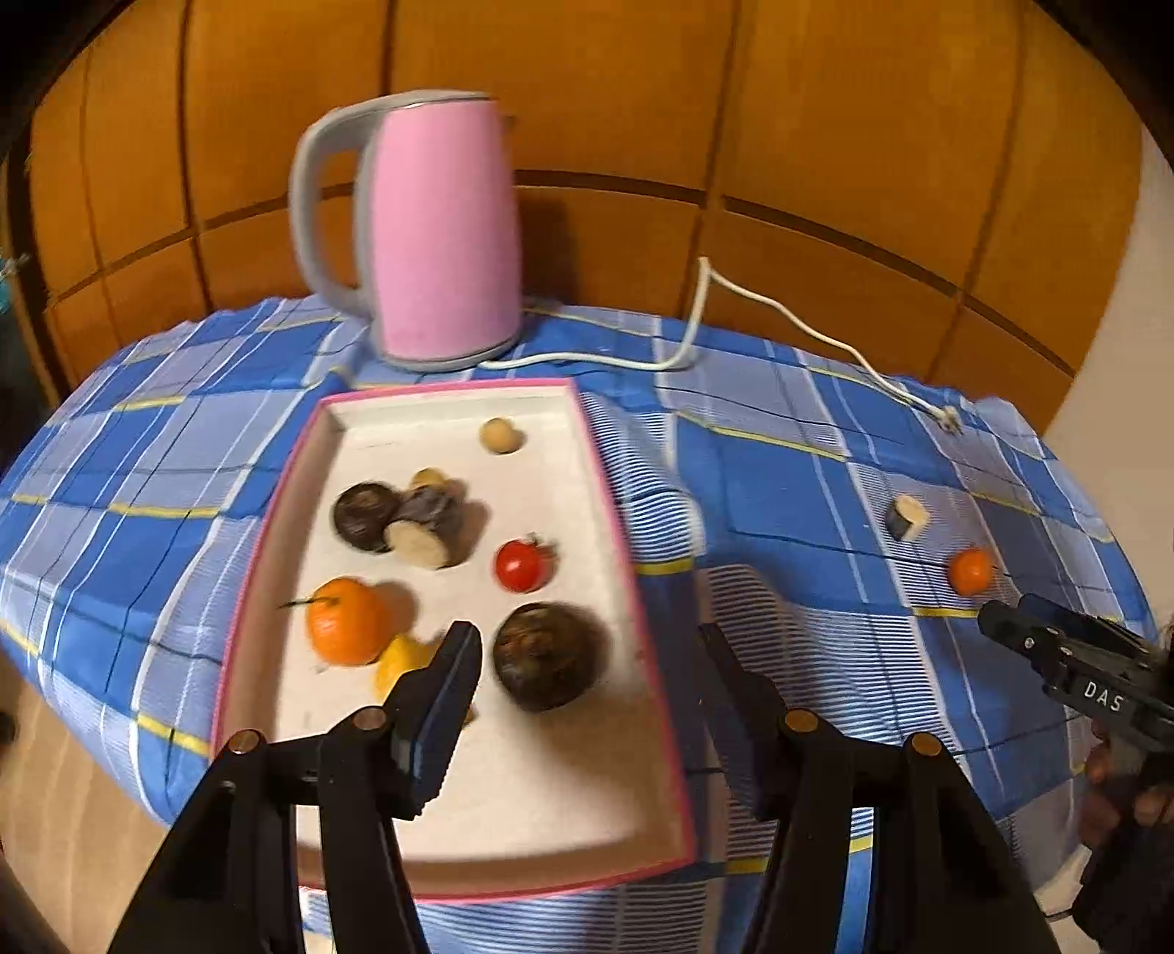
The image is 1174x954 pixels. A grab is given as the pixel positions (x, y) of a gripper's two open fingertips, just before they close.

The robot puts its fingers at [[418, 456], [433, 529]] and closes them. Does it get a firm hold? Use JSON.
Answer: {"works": false, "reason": "finger_hits_object"}

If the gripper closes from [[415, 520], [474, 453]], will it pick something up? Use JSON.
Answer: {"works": false, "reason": "finger_hits_object"}

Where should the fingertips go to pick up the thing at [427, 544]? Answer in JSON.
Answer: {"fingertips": [[392, 594], [463, 492]]}

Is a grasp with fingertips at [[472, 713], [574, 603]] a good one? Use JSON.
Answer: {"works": true}

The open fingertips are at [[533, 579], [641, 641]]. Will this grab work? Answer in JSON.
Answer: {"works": false, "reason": "misses"}

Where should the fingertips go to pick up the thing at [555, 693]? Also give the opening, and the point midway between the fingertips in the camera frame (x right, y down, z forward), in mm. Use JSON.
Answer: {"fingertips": [[478, 638], [608, 693]], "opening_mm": 63, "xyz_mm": [-18, 67, 189]}

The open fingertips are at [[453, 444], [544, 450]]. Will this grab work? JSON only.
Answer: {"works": true}

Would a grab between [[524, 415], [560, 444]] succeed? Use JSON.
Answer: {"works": false, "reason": "misses"}

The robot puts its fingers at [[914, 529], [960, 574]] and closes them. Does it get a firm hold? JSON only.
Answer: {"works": false, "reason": "finger_hits_object"}

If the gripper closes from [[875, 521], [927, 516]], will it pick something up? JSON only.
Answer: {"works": true}

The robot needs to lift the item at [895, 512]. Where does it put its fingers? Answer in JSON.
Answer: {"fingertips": [[880, 499], [928, 542]]}

